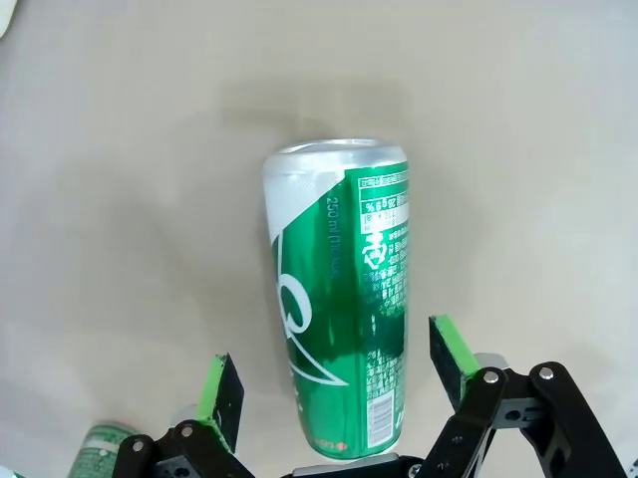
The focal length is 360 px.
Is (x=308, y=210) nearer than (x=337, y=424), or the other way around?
(x=308, y=210)

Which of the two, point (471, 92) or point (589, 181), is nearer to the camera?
point (471, 92)

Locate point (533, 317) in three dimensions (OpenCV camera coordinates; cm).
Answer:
(13.5, 4.6, 19.8)

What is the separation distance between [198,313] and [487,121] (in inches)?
6.70

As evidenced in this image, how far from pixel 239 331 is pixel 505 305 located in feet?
0.494

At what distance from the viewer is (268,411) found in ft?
0.639

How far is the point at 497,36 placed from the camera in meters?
0.142

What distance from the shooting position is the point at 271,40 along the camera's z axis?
0.443 ft

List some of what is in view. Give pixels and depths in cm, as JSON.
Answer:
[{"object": "green can", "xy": [338, 299], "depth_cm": 12.2}, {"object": "worktop", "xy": [119, 199], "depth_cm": 14.8}]

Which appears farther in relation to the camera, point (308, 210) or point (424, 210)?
point (424, 210)

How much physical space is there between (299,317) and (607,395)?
336mm

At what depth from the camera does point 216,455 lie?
8.1 cm

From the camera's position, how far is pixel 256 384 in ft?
0.616

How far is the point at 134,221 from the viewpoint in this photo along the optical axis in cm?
15.2

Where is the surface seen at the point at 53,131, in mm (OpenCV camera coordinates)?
(-126, -53, 133)

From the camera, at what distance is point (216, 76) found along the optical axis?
137 mm

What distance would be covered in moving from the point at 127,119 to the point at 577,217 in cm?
24.7

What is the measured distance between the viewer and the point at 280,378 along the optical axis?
0.188 metres
